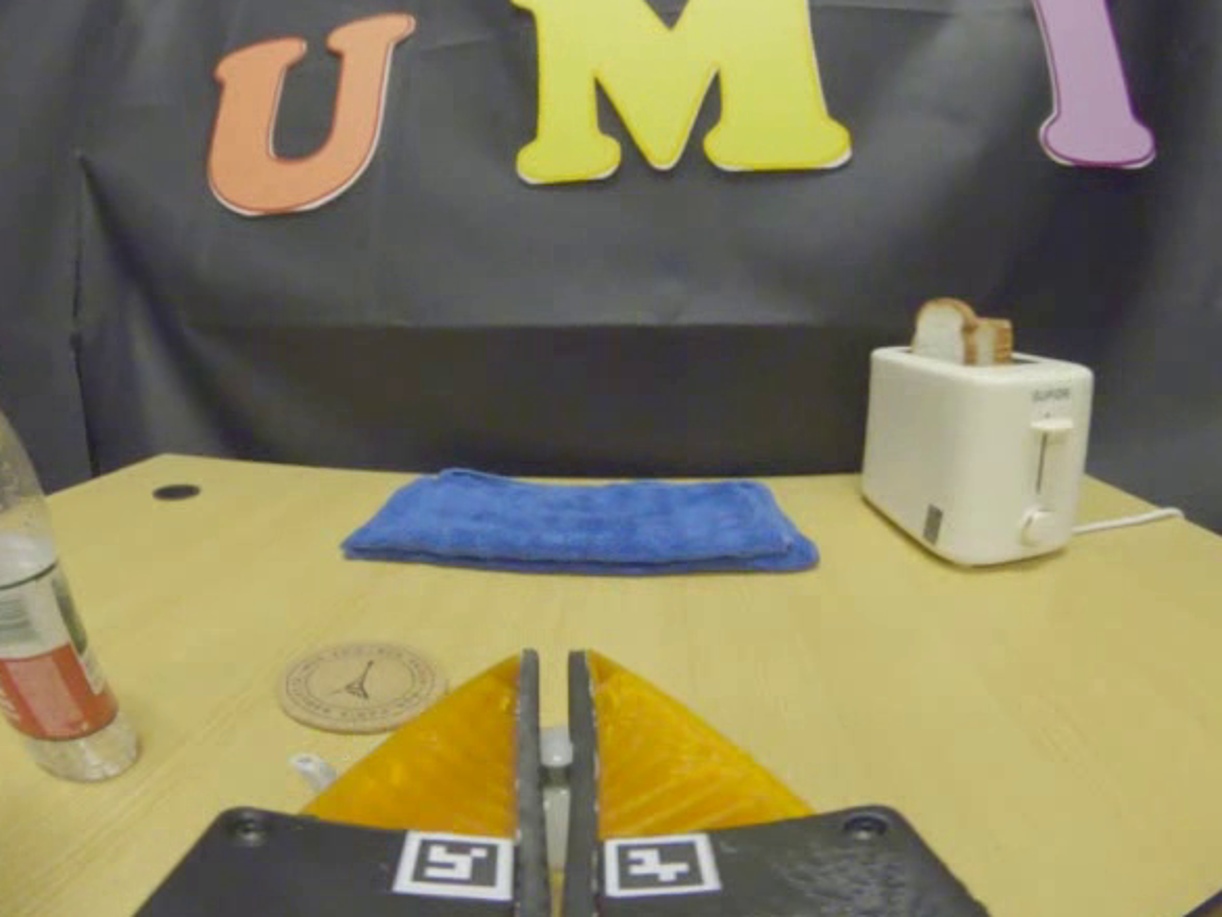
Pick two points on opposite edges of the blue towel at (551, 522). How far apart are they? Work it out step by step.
Real span ~ 33.5 cm
Edge pixels: (373, 516), (797, 532)
Span in pixels = sqrt((797 - 373)**2 + (532 - 516)**2) = 424 px
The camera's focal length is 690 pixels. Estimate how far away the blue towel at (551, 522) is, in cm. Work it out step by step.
Distance from the camera = focal length * real span / span in pixels = 690 * 33.5 / 424 = 54.5 cm
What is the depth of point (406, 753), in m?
0.101
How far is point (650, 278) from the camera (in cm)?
66.4
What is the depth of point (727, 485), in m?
0.596
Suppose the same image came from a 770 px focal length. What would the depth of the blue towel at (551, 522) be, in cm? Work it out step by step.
Distance from the camera = focal length * real span / span in pixels = 770 * 33.5 / 424 = 60.8 cm
